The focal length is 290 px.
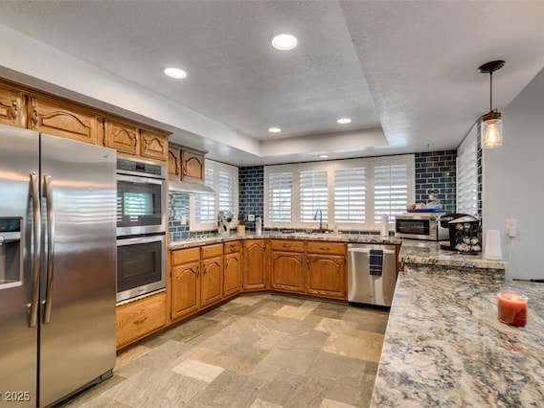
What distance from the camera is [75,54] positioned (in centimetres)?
200

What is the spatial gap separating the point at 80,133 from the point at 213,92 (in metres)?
1.09

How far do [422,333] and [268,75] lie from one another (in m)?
1.98

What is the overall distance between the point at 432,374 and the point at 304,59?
1.92 metres

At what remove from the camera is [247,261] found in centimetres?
434

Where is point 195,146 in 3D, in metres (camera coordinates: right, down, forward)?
(-0.94, -0.72, 3.67)

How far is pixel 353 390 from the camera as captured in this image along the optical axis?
6.75 feet

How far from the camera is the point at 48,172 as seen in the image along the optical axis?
74.5 inches

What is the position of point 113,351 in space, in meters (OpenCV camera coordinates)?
(-1.21, 1.14, 2.28)

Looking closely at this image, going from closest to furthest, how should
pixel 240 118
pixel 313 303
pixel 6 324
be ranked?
1. pixel 6 324
2. pixel 240 118
3. pixel 313 303

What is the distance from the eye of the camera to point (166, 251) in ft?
9.82

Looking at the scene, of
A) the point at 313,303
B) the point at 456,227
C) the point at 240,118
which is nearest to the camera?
the point at 456,227

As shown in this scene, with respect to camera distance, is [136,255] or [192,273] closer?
[136,255]

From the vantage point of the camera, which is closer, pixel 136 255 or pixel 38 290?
pixel 38 290

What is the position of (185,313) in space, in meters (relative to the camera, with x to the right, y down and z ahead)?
(-0.96, 1.22, 3.28)

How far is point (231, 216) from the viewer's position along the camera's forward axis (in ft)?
16.2

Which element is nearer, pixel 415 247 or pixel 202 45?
pixel 202 45

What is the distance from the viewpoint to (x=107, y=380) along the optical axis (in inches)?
88.3

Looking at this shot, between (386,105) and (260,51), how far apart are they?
1.05 m

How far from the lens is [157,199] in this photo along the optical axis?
9.51ft

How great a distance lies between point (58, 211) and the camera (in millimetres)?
1931

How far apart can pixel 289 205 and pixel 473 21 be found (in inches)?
153

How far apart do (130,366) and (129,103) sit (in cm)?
215
